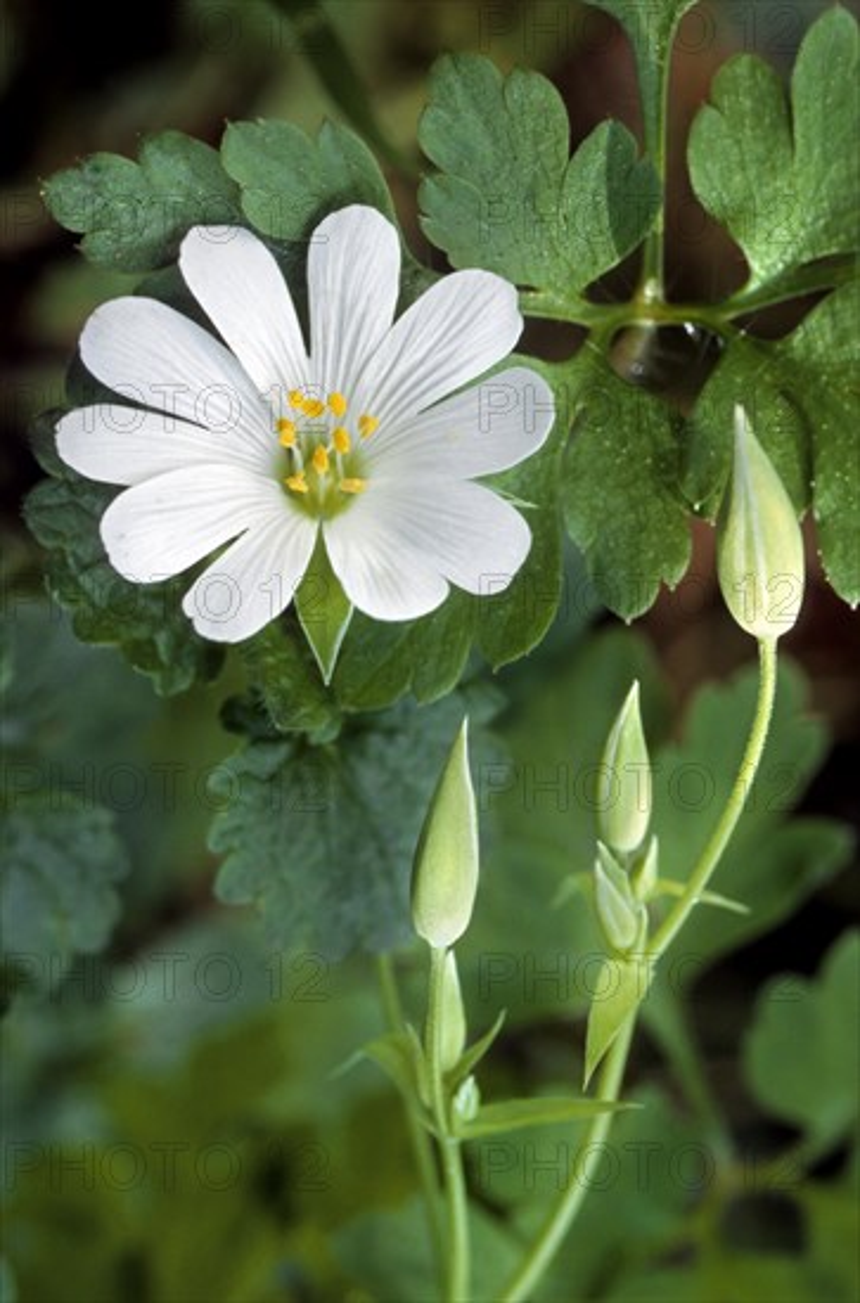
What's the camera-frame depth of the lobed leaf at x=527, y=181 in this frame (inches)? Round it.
5 inches
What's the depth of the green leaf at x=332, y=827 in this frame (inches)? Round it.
6 inches
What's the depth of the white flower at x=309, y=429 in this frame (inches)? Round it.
5 inches
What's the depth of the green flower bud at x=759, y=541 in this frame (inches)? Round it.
5 inches
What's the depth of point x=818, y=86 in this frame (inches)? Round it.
5 inches
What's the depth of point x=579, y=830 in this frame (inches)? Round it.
7 inches
